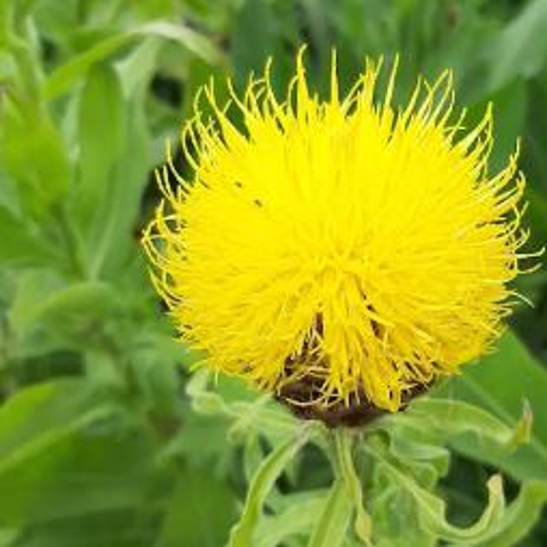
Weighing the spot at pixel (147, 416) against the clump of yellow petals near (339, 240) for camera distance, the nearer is the clump of yellow petals near (339, 240).
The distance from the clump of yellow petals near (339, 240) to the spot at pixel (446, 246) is 21 mm.
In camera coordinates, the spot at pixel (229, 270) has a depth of 375 mm.
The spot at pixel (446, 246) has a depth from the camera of 371 mm.
